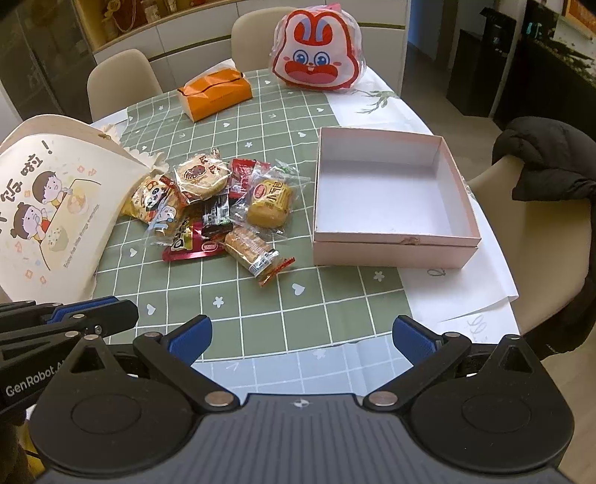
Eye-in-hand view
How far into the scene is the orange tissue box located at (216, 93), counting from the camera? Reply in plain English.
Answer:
Roughly 51.7 cm.
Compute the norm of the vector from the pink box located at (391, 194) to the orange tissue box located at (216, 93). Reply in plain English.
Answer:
Close to 43.2 cm.
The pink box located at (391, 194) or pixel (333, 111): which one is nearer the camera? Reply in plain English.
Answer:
It's the pink box located at (391, 194).
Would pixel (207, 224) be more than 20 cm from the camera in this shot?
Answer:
Yes
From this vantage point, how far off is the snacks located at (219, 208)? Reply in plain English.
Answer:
Somewhere near 37.2 cm.
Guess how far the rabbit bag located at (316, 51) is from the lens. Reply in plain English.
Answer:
48.7 cm.
